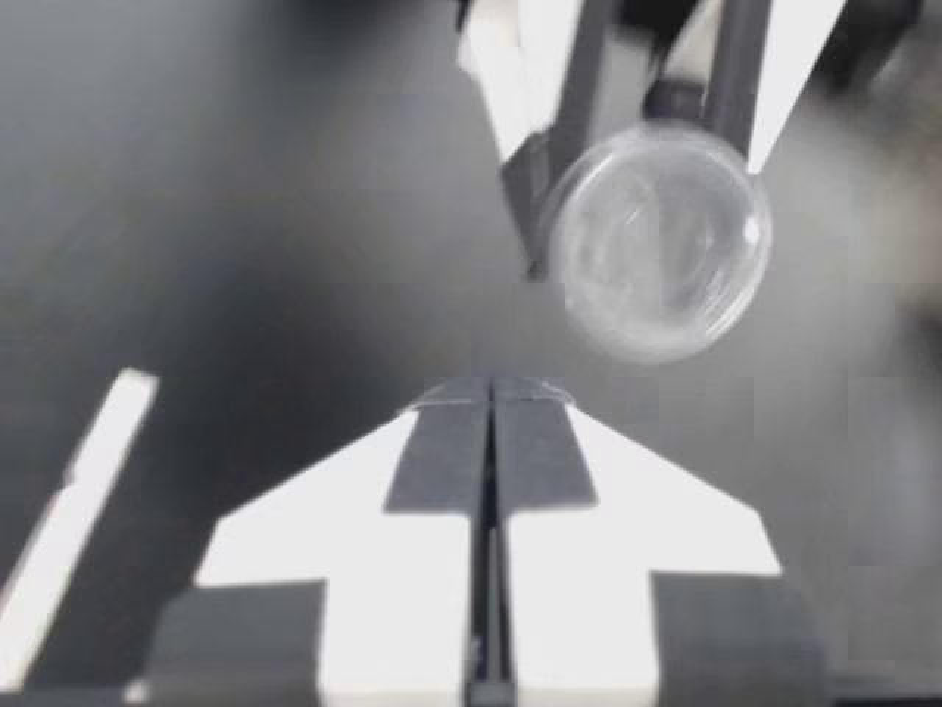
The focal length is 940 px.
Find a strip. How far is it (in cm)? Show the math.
Pixel: (74, 508)
Opposite edges: (40, 517), (87, 538)
Size in the image = √((87 - 40)² + (538 - 517)²) = 51 px
Physical size ≈ 1.1 cm
Distance = focal length × physical size / size in the image = 940 × 1.1 / 51 = 20.3 cm
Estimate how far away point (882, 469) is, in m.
0.396
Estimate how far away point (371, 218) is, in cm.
32.1
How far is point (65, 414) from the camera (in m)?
0.230
